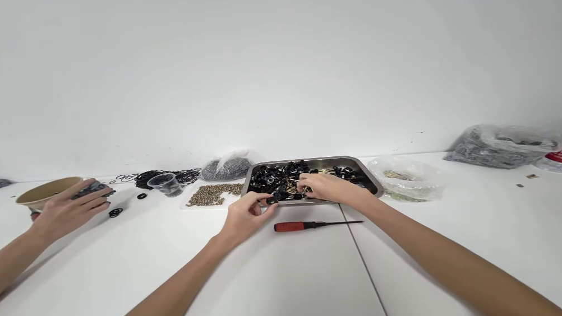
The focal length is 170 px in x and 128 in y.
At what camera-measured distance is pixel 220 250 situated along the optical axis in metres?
0.256

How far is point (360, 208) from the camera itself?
0.294 m

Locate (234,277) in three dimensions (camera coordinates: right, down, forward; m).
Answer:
(-0.073, 0.249, 0.252)

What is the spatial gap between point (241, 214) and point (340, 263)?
0.625 ft

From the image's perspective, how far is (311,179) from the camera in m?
0.348

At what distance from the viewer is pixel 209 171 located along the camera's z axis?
0.492 metres

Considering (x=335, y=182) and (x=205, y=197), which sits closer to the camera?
(x=335, y=182)

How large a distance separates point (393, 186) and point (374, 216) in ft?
0.439

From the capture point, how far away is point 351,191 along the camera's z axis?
0.312 metres

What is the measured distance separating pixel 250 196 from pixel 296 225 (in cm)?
11.8

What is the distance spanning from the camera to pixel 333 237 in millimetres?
312

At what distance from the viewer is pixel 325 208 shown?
383mm

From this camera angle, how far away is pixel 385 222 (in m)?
0.270

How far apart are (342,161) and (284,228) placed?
0.997 feet

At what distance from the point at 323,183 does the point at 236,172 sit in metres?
0.262

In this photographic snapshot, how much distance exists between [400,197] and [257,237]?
33.5cm

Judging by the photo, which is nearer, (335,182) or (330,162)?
(335,182)

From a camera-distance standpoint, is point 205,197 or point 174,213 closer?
point 174,213

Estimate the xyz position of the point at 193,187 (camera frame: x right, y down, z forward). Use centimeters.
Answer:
(-26.1, 12.0, 50.4)

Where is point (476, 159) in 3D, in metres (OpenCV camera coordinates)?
(0.527, 0.009, 0.486)

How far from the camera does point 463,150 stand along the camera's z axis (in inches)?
20.16
